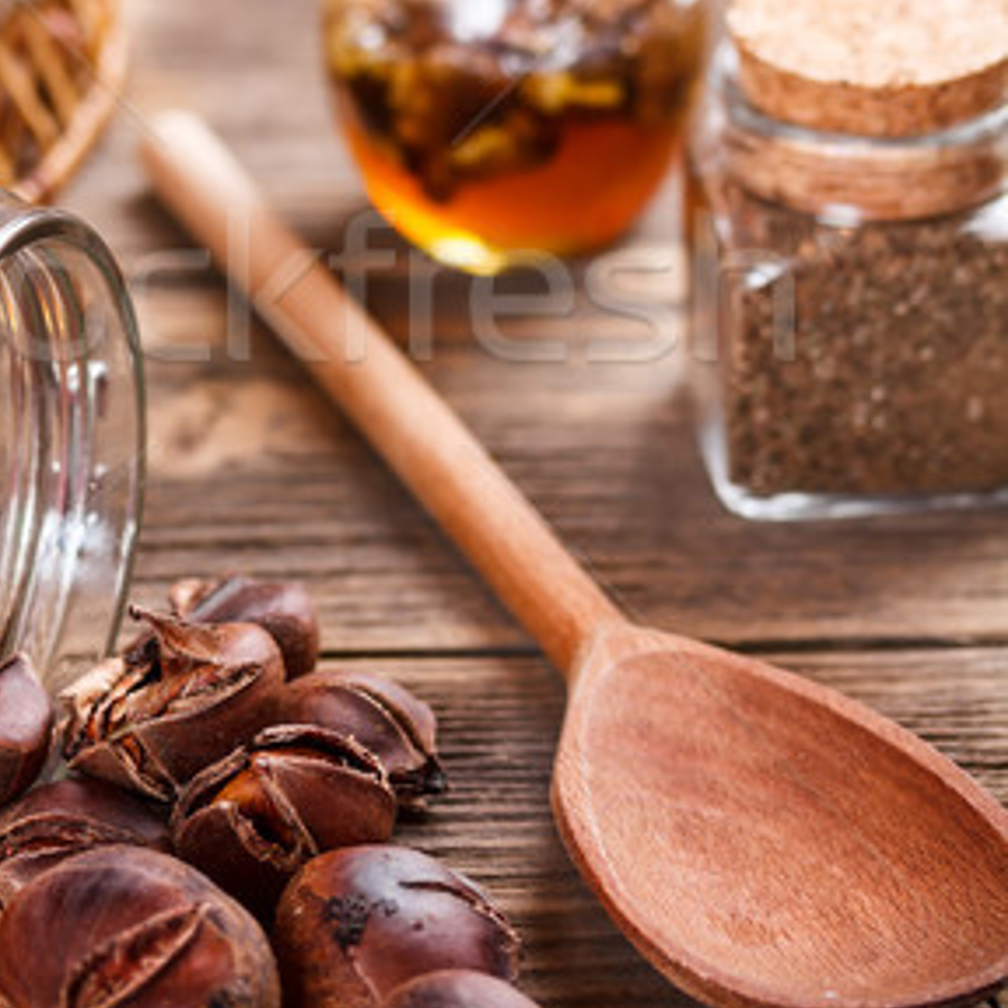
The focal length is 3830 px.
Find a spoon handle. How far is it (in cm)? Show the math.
Position in the image: (376, 390)
Opposite edges: (152, 124), (586, 635)
Size in pixels = √((586 − 152)² + (635 − 124)²) = 670 px
True size ≈ 9.5 cm
Distance from the camera = focal length × true size / size in pixels = 3830 × 9.5 / 670 = 54.3 cm
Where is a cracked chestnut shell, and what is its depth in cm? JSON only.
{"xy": [131, 985], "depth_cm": 43.1}
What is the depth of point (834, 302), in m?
0.517
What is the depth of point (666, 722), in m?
0.483
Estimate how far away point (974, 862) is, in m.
0.461
